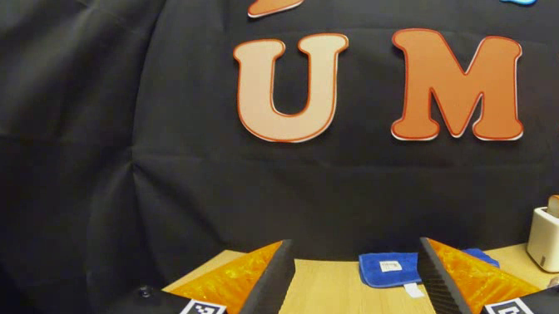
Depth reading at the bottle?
not in this picture

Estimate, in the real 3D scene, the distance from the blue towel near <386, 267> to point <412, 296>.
0.121 m

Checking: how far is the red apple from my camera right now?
no red apple in view

